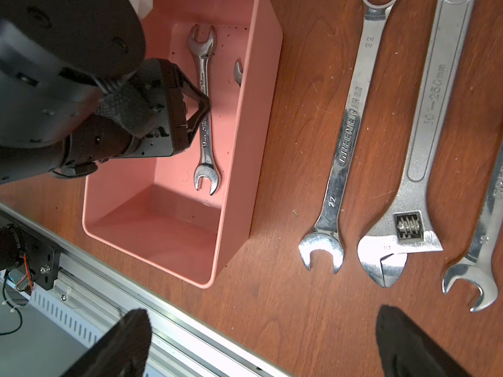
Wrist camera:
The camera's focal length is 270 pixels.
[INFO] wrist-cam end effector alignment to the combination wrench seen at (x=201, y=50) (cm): 7.7 left; 6.8 up
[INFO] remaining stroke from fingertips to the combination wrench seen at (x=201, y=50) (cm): 25.6
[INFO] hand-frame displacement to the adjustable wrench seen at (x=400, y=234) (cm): 11.0 right; 6.0 down; 12.4 forward
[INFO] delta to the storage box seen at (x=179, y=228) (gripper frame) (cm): 10.4 left; 10.1 down; 18.6 forward
